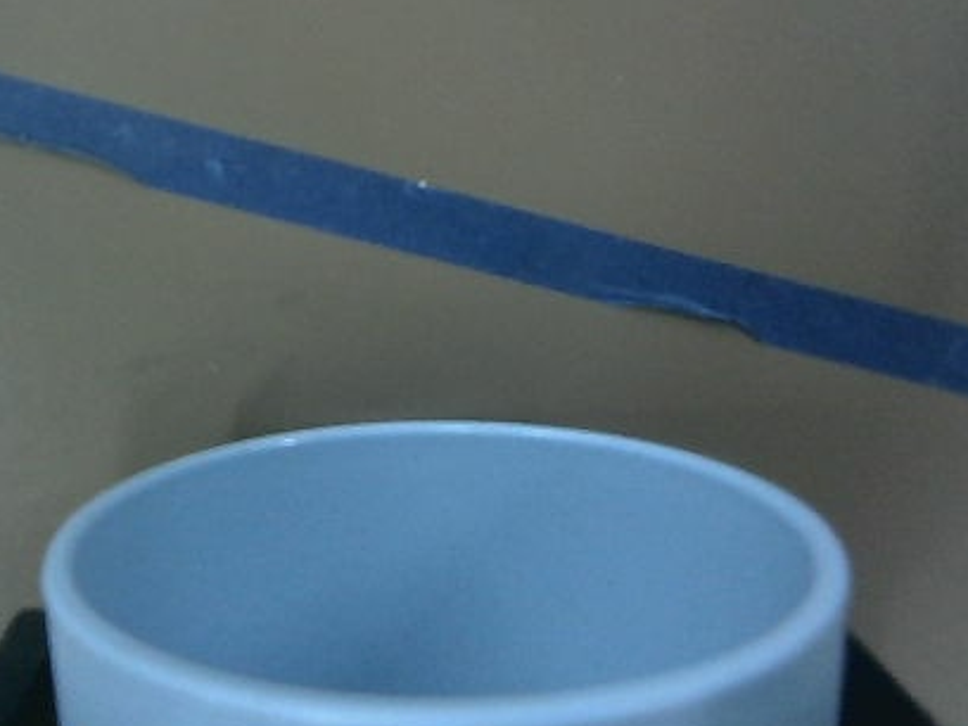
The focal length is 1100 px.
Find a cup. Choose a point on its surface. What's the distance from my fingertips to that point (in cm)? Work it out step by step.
Where the fingertips would meet: pixel (410, 627), depth ~ 16.0 cm
Cup: pixel (395, 608), depth ~ 14.8 cm
Ahead = object depth - fingertip depth = 14.8 - 16.0 = -1.2 cm
Right of the fingertips ~ -0.3 cm
Down from the fingertips ~ -0.7 cm
Straight-line distance = sqrt(ahead**2 + right**2 + down**2) = sqrt((-1.2)**2 + (-0.3)**2 + (-0.7)**2) = 1.4 cm
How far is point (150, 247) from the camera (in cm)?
15.0
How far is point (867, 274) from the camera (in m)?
0.159
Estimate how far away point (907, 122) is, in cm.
15.9
